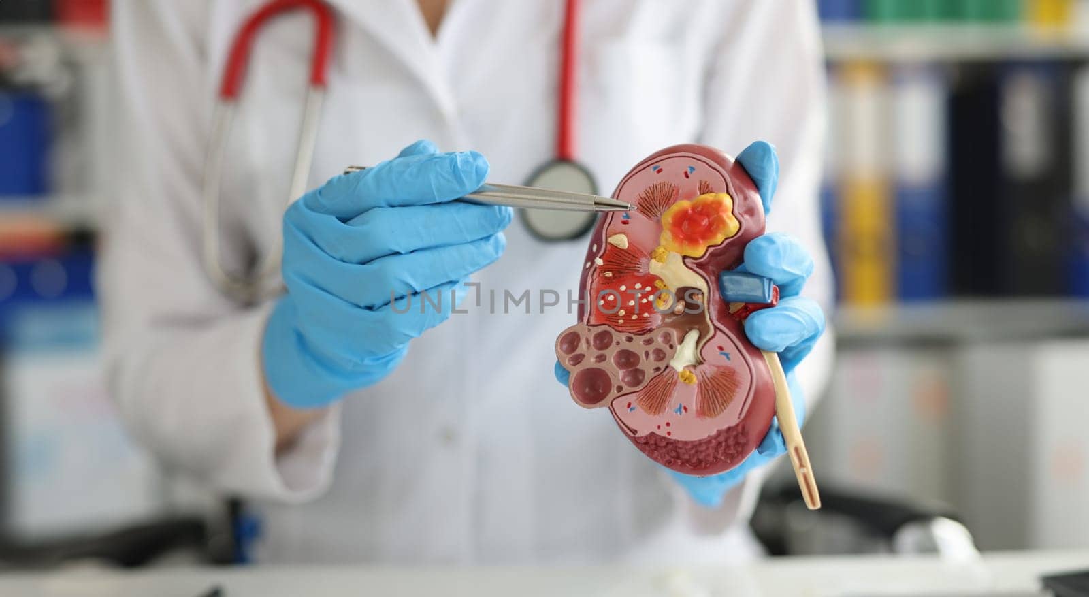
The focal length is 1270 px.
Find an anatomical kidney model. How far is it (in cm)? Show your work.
Location: (680, 318)
Edge pixels: (660, 152), (696, 472)
Span in pixels = sqrt((696 - 660)**2 + (472 - 152)**2) = 322 px
True span ~ 14.9 cm
Depth = focal length * true span / span in pixels = 1270 * 14.9 / 322 = 58.8 cm
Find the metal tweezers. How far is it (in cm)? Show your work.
Location: (533, 196)
Edge pixels: (344, 172), (631, 207)
Span in pixels = sqrt((631 - 344)**2 + (207 - 172)**2) = 289 px
True span ~ 13.6 cm
Depth = focal length * true span / span in pixels = 1270 * 13.6 / 289 = 59.8 cm
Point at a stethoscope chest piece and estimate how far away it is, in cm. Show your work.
Location: (558, 218)
Edge pixels: (553, 241), (570, 160)
Span in pixels = sqrt((570 - 553)**2 + (241 - 160)**2) = 83 px
True span ~ 4.2 cm
Depth = focal length * true span / span in pixels = 1270 * 4.2 / 83 = 64.3 cm
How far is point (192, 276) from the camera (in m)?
0.848
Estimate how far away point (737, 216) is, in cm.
57.2
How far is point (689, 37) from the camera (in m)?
0.761
